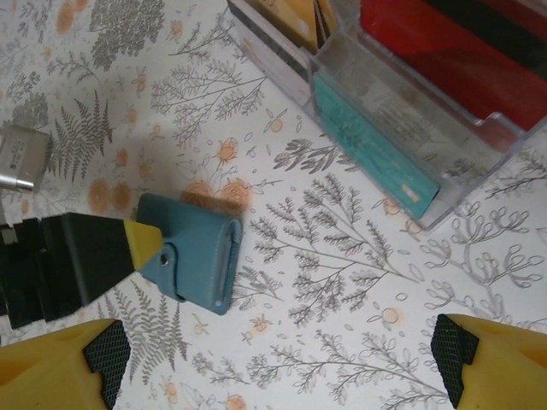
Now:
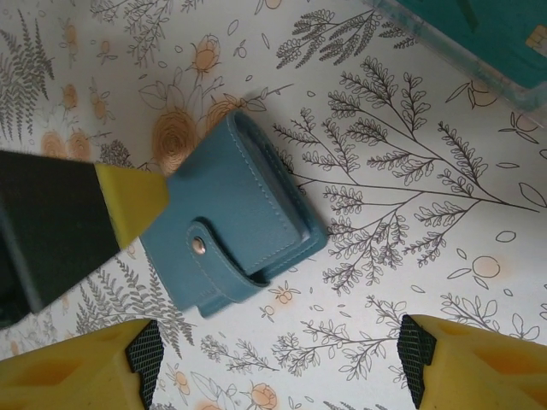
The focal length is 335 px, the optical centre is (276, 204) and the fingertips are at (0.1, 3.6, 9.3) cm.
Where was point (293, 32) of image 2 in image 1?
[286, 148]
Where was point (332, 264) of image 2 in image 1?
[296, 305]
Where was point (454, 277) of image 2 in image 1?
[371, 321]
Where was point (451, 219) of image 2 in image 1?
[371, 282]
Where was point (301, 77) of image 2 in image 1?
[288, 177]
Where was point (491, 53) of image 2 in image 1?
[390, 188]
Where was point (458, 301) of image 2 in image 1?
[373, 338]
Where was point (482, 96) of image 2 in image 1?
[391, 208]
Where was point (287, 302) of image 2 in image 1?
[262, 330]
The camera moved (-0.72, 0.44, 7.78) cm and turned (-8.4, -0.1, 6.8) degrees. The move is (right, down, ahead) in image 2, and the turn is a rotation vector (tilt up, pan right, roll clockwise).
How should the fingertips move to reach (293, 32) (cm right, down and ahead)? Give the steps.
In image 1: (286, 148)
Lens distortion: small
Corrected for the turn = (286, 148) rotated by (8.4, 0.1, -6.8) degrees = (277, 95)
Disparity in y = 95 - 32 = 63 px
Pixels from centre = 95 - 204 = -109 px
Depth = (focal length * move down - pixels from centre * move ahead) / disparity = (335 * 0.44 - (-109) * 7.78) / 63 = (147.4 - (-848.02)) / 63 = 995.42 / 63 = 15.8 cm
Right of the camera = (x - centre x) * depth / focal length = (293 - 276) * 15.8 / 335 = 0.8 cm
Down from the camera = (y - centre y) * depth / focal length = (32 - 204) * 15.8 / 335 = -8.1 cm
Offset = (right, down, depth) - fingertips = (0.8, -8.1, 15.8) - (0.1, 3.6, 9.3) = (0.7, -11.7, 6.5) cm
Is that point where the fingertips would close? no
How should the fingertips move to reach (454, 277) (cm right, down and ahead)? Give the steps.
In image 1: (371, 321)
Lens distortion: small
Corrected for the turn = (371, 321) rotated by (8.4, 0.1, -6.8) degrees = (378, 257)
Disparity in x = 378 - 454 = -76 px
Pixels from centre = 378 - 276 = 102 px
Depth = (focal length * move right - pixels from centre * move ahead) / disparity = (335 * (-0.72) - 102 * 7.78) / (-76) = (-241.2 - 793.56) / (-76) = -1034.76 / (-76) = 13.6 cm
Right of the camera = (x - centre x) * depth / focal length = (454 - 276) * 13.6 / 335 = 7.2 cm
Down from the camera = (y - centre y) * depth / focal length = (277 - 204) * 13.6 / 335 = 3.0 cm
Offset = (right, down, depth) - fingertips = (7.2, 3.0, 13.6) - (0.1, 3.6, 9.3) = (7.1, -0.6, 4.3) cm
Is that point where the fingertips would close? no
